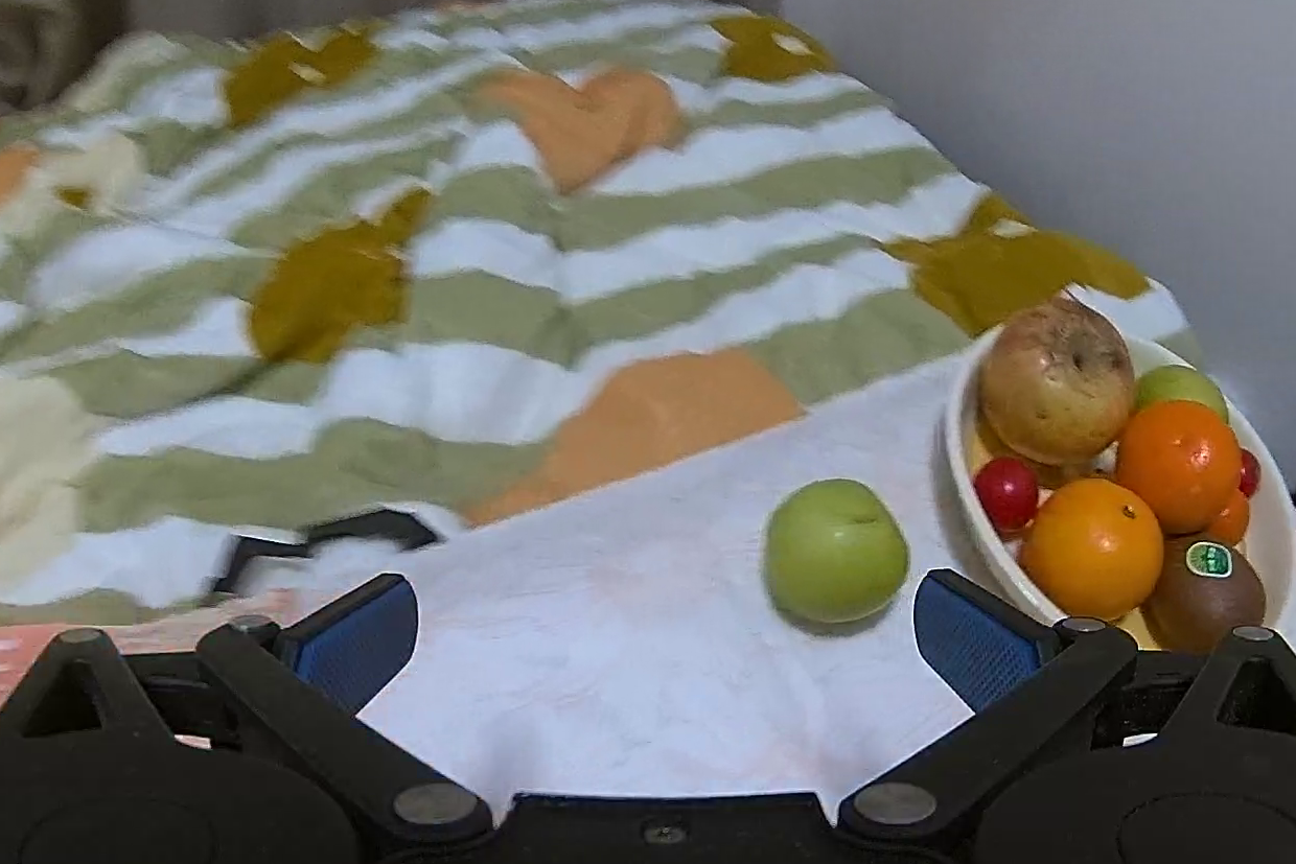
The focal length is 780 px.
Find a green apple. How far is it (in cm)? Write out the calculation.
Location: (838, 554)
Edges: (836, 479), (836, 623)
Size in the image = 623 - 479 = 144 px
True size ≈ 5.1 cm
Distance from the camera = focal length * true size / size in the image = 780 * 5.1 / 144 = 27.6 cm
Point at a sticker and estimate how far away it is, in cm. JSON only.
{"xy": [1204, 559], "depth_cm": 25.9}
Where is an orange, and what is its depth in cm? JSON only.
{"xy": [1094, 540], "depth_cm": 25.6}
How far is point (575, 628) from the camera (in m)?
0.269
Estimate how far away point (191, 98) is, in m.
0.782
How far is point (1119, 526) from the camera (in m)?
0.256
